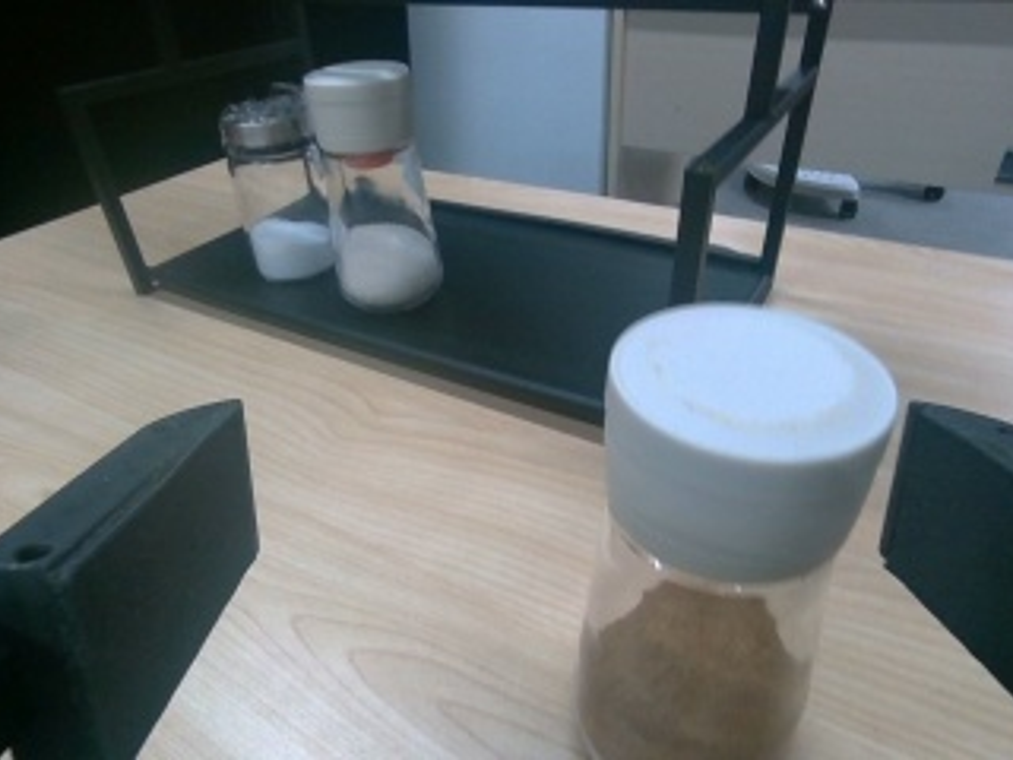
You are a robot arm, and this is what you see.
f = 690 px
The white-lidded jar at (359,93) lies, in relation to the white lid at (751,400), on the left side of it in the image.
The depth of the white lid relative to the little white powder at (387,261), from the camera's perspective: closer.
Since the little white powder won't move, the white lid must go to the left in the image to meet it.
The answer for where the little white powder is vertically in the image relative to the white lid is up.
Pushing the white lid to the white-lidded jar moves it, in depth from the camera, farther
